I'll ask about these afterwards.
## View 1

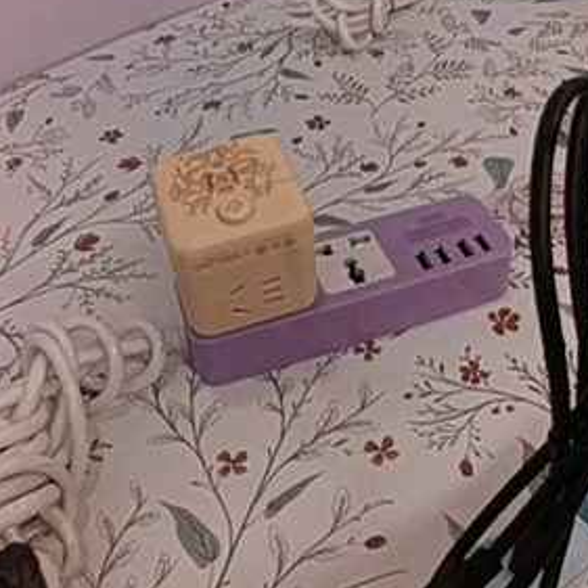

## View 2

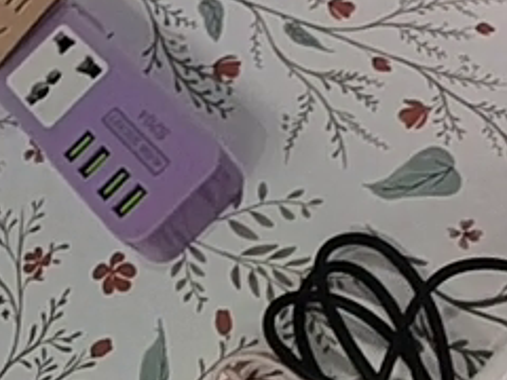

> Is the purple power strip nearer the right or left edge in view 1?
right
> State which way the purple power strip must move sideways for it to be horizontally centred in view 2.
right
